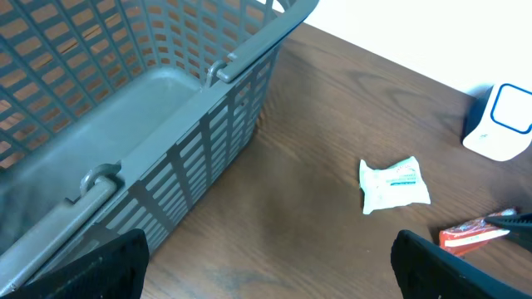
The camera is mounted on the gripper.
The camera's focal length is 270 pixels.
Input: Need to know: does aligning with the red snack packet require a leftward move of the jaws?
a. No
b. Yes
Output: a
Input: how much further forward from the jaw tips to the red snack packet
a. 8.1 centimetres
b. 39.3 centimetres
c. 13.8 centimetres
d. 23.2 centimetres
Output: d
